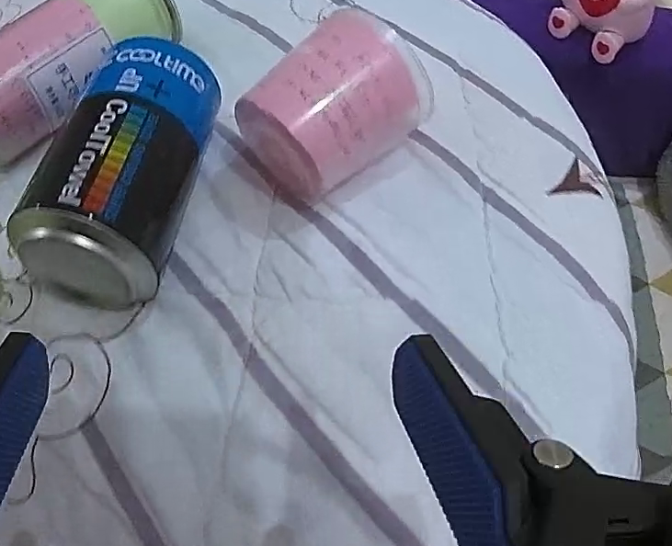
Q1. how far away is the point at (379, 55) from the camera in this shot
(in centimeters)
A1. 22.3 centimeters.

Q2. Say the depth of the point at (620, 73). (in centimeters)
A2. 54.4 centimeters.

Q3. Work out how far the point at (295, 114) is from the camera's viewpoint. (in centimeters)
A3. 21.6 centimeters.

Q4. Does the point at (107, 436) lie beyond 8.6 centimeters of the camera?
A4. Yes.

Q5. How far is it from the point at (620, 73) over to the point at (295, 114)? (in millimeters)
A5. 493 millimeters.

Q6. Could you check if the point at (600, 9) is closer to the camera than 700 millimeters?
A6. Yes.

